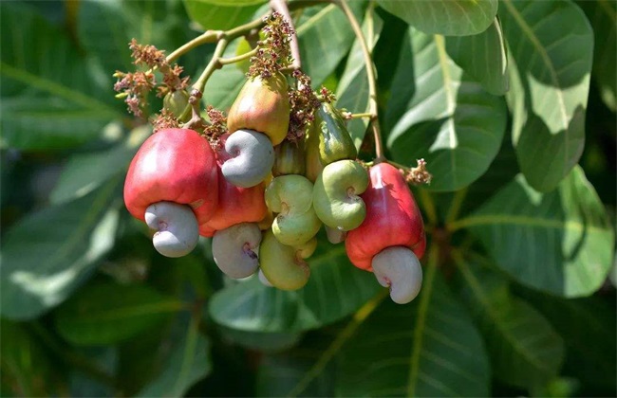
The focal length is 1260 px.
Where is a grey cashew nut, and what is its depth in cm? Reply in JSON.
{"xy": [248, 158], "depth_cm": 75.5}
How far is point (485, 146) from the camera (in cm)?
99.1
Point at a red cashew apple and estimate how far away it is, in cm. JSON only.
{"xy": [173, 188], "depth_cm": 75.0}
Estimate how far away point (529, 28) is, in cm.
102.8
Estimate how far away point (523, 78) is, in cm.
103.4
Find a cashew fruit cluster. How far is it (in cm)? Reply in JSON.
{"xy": [275, 195], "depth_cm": 77.2}
